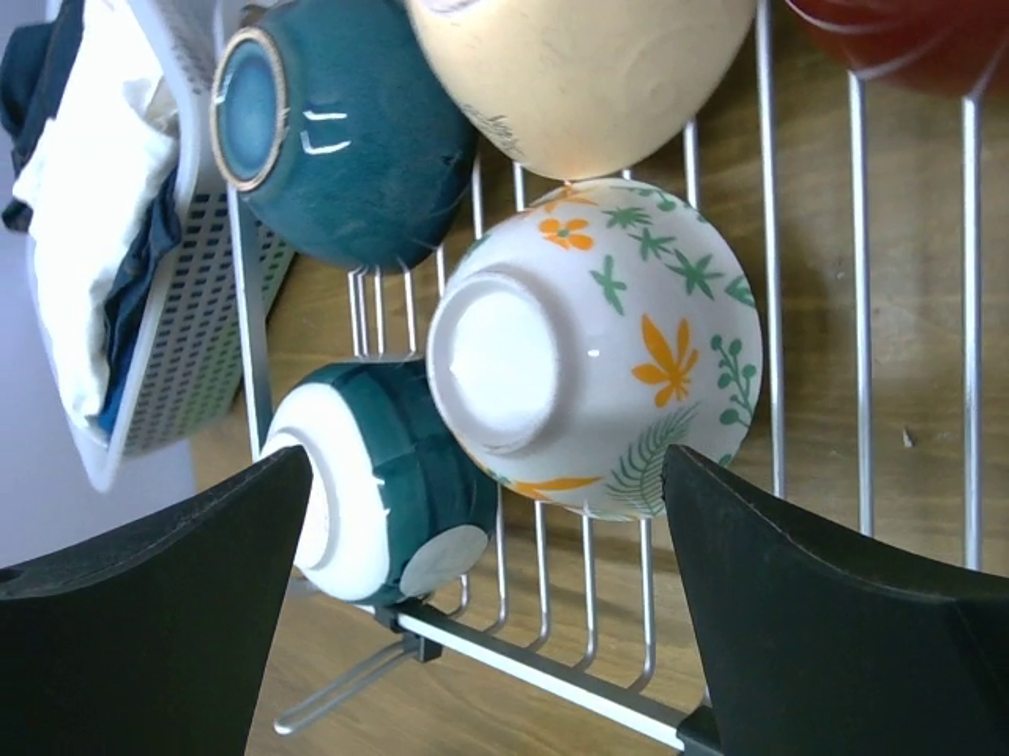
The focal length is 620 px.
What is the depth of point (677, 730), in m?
0.19
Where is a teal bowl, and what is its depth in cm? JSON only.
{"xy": [401, 515], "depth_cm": 23.4}
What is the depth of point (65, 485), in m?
0.59
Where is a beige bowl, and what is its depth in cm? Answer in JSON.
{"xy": [579, 85], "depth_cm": 17.2}
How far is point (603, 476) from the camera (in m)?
0.18
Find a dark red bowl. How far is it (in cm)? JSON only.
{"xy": [934, 46], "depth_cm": 13.6}
